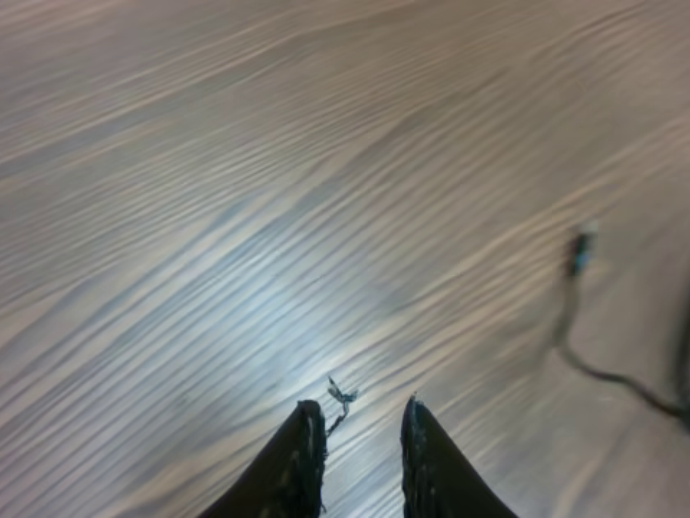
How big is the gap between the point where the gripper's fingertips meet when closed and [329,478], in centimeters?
20.9

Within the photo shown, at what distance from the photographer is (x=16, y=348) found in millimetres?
270

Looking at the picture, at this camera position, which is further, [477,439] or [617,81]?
[617,81]

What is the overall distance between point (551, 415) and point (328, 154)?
0.244 m

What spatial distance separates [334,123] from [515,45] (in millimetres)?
198

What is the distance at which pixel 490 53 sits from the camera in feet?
1.339

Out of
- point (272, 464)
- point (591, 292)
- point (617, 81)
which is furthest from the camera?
point (617, 81)

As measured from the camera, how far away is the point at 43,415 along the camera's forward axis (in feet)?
0.862

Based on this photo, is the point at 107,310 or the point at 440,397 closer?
the point at 107,310

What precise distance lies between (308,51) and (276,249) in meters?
0.167

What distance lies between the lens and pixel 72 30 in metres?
0.336

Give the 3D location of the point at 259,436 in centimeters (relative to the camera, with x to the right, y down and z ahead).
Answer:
(-5.0, 10.5, 27.9)

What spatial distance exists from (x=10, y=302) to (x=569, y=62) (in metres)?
0.478

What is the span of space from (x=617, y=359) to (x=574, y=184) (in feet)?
0.475

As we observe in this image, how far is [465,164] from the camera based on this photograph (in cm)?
36.7

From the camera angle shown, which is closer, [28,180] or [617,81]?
[28,180]

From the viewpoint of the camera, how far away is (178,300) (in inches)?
11.59

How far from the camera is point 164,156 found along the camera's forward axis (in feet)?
1.053

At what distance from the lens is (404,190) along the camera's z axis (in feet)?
1.145

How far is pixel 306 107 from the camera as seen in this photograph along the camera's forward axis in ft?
1.162

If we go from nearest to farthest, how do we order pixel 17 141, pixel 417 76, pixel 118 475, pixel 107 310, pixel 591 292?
pixel 118 475, pixel 107 310, pixel 17 141, pixel 591 292, pixel 417 76

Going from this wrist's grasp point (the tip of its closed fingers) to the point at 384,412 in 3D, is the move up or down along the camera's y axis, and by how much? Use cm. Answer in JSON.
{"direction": "down", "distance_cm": 6.4}

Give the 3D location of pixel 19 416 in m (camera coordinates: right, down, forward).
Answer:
(-0.176, 0.085, 0.261)

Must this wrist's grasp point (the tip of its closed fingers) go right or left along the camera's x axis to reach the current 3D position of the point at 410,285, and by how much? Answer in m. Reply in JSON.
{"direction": "right", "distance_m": 0.042}

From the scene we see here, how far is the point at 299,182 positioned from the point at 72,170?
14.5 centimetres

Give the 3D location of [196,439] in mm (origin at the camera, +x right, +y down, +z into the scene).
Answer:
(-85, 104, 273)

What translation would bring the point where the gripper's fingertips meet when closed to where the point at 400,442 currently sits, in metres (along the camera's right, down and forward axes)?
(0.031, 0.082, 0.198)
